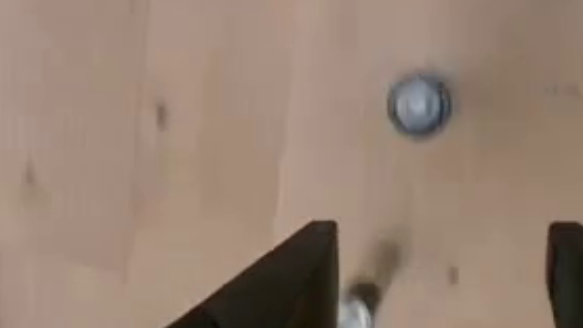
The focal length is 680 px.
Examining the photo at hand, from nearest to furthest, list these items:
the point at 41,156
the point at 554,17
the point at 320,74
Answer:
1. the point at 554,17
2. the point at 320,74
3. the point at 41,156

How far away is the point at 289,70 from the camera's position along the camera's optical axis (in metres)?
0.202

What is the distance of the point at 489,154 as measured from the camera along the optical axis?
0.187m

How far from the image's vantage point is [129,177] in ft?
0.735

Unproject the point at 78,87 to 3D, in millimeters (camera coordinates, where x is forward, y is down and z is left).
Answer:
(224, -24, 65)

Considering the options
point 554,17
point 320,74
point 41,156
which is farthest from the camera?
point 41,156

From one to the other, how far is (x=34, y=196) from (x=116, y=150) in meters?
0.034

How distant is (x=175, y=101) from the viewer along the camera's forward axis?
21.5 cm

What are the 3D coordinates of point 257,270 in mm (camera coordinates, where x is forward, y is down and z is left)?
(85, 13, 4)

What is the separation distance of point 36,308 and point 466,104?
157 mm

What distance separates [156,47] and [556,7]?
0.118m

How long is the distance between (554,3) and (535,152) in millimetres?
41

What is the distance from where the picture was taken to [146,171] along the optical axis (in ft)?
0.727

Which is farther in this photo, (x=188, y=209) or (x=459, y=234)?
(x=188, y=209)

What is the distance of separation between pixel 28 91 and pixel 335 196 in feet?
0.343

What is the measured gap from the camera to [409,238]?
0.199m

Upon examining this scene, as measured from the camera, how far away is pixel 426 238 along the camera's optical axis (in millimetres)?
197

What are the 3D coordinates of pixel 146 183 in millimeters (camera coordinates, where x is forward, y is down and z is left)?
(222, 6, 44)

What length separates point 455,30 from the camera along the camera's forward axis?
0.185 m

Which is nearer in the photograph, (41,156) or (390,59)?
(390,59)

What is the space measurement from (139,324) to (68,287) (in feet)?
0.089

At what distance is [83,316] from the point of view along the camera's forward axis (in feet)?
0.780
